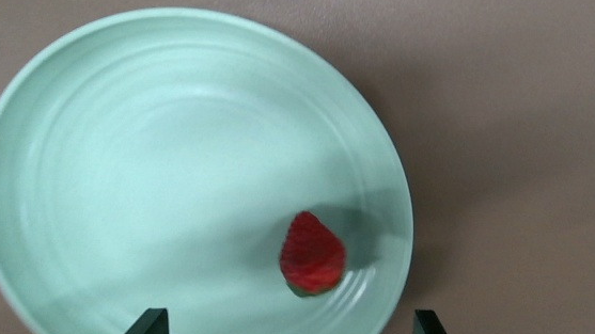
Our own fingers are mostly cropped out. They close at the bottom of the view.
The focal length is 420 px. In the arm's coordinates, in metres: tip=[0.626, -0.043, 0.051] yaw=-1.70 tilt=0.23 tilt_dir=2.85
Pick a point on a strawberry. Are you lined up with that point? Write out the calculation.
Strawberry: at (313, 254)
Going straight down, the gripper lands at: (297, 285)
Error right in the picture ≈ 0.007 m
Error up in the picture ≈ 0.013 m
Picture right, in the arm's axes = (cos(yaw), sin(yaw)) = (cos(-1.70), sin(-1.70)) = (-0.129, -0.992)
Picture up, in the arm's axes = (-sin(yaw), cos(yaw)) = (0.992, -0.129)
Move = error right × picture right + error up × picture up = 0.007 × (-0.129, -0.992) + 0.013 × (0.992, -0.129) = (0.012, -0.009) m
Goal = tip + move = (0.626, -0.043) + (0.012, -0.009) = (0.638, -0.052) m
Length of the move = √(0.012² + (-0.009)²) = 0.015 m
Lined up (within 0.02 m)? 0.015 < 0.02, so yes
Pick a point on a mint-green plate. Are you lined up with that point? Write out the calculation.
Mint-green plate: at (155, 152)
Going straight down, the gripper lands at: (297, 285)
Error right in the picture ≈ -0.068 m
Error up in the picture ≈ 0.056 m
Picture right, in the arm's axes = (cos(yaw), sin(yaw)) = (cos(-1.70), sin(-1.70)) = (-0.129, -0.992)
Picture up, in the arm's axes = (-sin(yaw), cos(yaw)) = (0.992, -0.129)
Move = error right × picture right + error up × picture up = -0.068 × (-0.129, -0.992) + 0.056 × (0.992, -0.129) = (0.064, 0.060) m
Goal = tip + move = (0.626, -0.043) + (0.064, 0.060) = (0.690, 0.017) m
Length of the move = √(0.064² + 0.060²) = 0.088 m
Lined up (within 0.02 m)? 0.088 ≥ 0.02, so no
